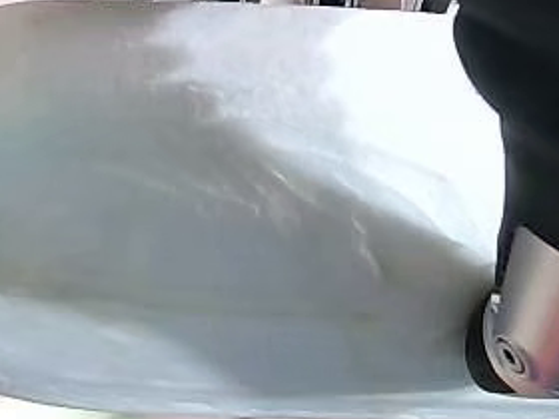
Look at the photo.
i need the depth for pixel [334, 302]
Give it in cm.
11.1
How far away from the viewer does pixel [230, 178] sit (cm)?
11.1
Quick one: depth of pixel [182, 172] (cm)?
11.2
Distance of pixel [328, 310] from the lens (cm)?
11.1
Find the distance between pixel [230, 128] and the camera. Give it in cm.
11.3
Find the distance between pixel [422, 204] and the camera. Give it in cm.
11.0
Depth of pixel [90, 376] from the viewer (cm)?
11.3
